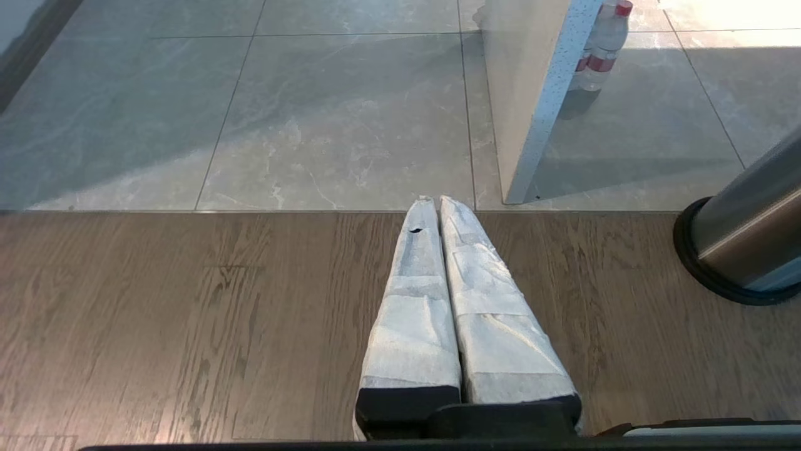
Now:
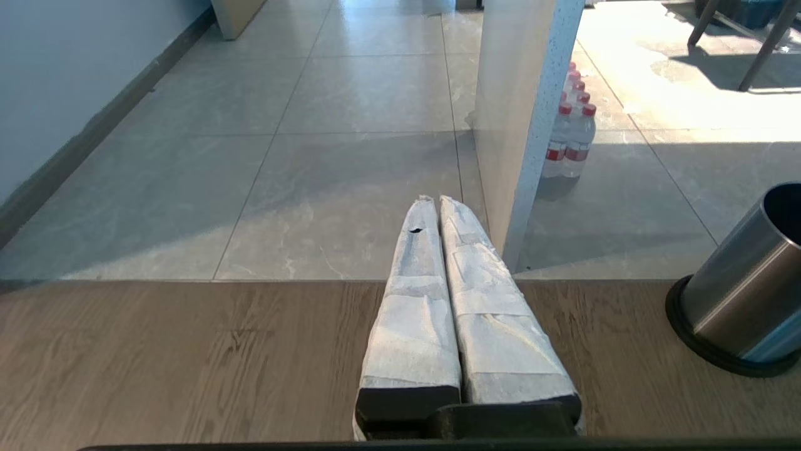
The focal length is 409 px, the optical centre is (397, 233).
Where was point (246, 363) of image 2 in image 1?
[237, 301]
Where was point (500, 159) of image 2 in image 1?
[515, 73]
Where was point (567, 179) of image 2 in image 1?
[586, 93]
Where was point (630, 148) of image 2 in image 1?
[661, 55]
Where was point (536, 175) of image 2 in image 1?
[559, 98]
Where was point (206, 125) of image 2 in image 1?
[172, 24]
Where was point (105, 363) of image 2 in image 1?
[90, 301]
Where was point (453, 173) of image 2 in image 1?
[457, 84]
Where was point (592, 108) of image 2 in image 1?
[627, 5]
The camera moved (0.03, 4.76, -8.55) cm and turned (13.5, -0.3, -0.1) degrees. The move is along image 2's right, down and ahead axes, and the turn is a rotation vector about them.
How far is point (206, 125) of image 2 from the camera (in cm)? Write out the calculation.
Match in image 1: (172, 24)
Lens distortion: small
Without the rotation = (172, 24) rotated by (-13.5, 0.3, 0.1) degrees = (194, 134)
Parallax in x = 194 - 206 = -12 px
Pixels from centre = 194 - 397 = -203 px
Depth = (focal length × move right - pixels from centre × move ahead) / parallax = (409 × 0.03 - (-203) × (-8.55)) / (-12) = (12.27 - 1735.65) / (-12) = -1723.38 / (-12) = 143.6 cm
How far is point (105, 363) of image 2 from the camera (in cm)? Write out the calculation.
Match in image 1: (90, 301)
Lens distortion: small
Without the rotation = (90, 301) rotated by (-13.5, 0.3, 0.1) degrees = (72, 405)
Parallax in y = 405 - 363 = 42 px
Pixels from centre = 405 - 233 = 172 px
Depth = (focal length × move down - pixels from centre × move ahead) / parallax = (409 × 4.76 - 172 × (-8.55)) / 42 = (1946.84 - (-1470.6)) / 42 = 3417.44 / 42 = 81.4 cm
